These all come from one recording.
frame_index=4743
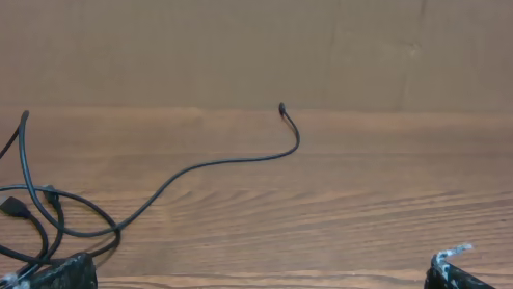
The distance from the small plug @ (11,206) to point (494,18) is 75 centimeters.
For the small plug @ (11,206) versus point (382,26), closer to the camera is the small plug @ (11,206).
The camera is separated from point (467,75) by 61 centimeters.
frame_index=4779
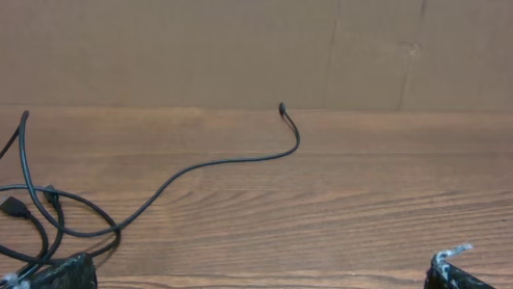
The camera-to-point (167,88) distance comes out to 60 centimeters.
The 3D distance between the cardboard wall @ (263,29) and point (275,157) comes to 23 centimeters.
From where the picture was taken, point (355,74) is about 60 centimeters away.
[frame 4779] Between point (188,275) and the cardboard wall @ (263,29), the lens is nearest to point (188,275).
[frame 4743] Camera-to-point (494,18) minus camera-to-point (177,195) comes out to 17 centimeters.
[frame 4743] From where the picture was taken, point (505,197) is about 40 centimeters away.
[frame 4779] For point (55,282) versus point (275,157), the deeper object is point (275,157).
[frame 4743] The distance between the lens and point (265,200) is 39 centimeters.
